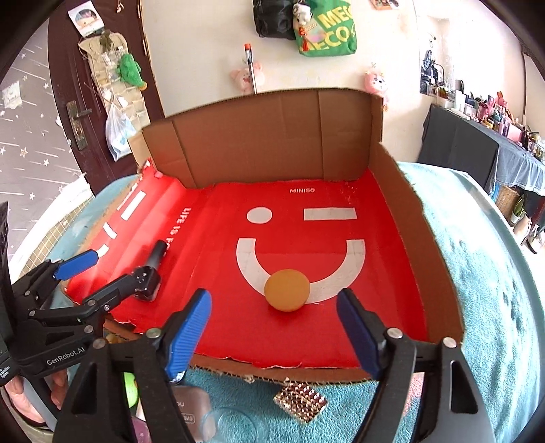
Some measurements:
I'd like the distance from the camera to the point at (x=444, y=169). Report lengths in centimetres.
Answer: 31 centimeters.
I'd like the distance from the camera to the point at (x=408, y=89). Report lengths in centimetres.
Answer: 86 centimeters.
I'd like the distance from the camera to the point at (x=280, y=66). Report lengths in centimetres.
Answer: 90 centimeters.
I'd like the distance from the camera to the point at (x=399, y=285). Report lengths in centimetres.
Answer: 15 centimeters.
I'd like the distance from the camera to the point at (x=201, y=134). Report lengths in centimetres.
Answer: 27 centimeters.
